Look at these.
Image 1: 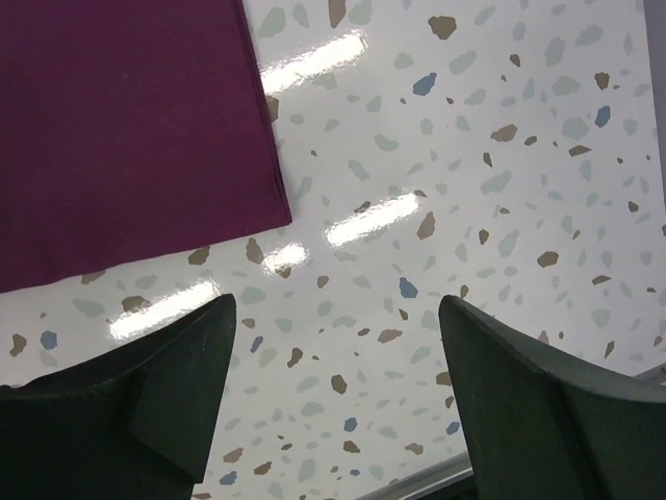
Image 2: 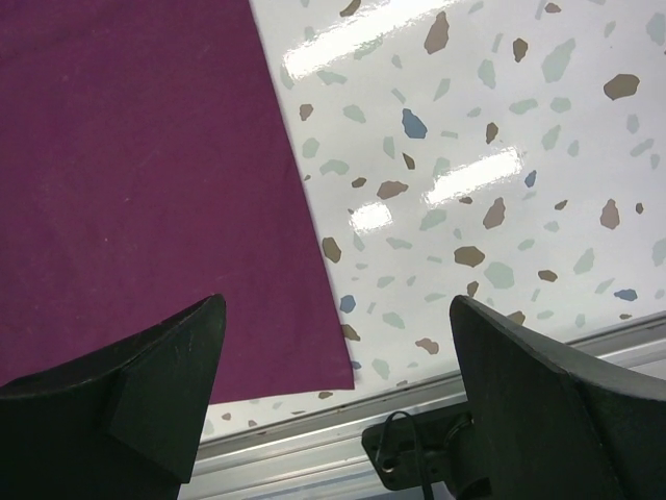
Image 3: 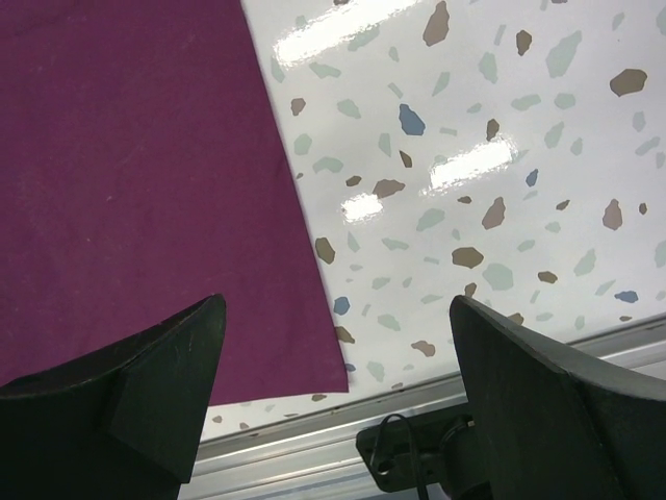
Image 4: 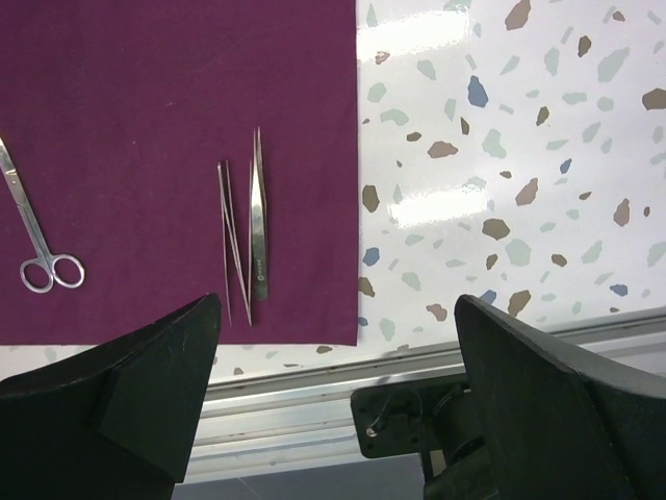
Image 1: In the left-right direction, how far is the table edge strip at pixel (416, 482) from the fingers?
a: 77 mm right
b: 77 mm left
a
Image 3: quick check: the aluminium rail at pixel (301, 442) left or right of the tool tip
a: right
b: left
b
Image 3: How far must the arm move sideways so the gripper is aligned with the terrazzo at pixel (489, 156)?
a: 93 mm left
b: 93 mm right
b
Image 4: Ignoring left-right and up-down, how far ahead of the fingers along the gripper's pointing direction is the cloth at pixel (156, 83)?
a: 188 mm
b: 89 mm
a
